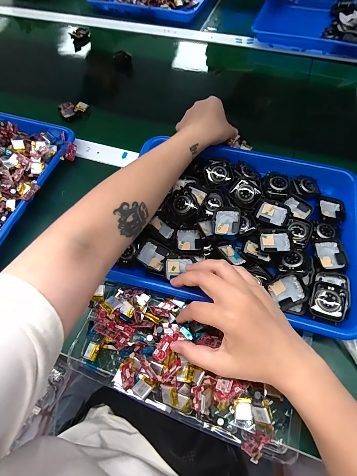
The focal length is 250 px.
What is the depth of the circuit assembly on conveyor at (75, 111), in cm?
50.8
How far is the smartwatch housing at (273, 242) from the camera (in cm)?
33.4
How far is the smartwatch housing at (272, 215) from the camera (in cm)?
35.1
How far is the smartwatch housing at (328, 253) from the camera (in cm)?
32.3
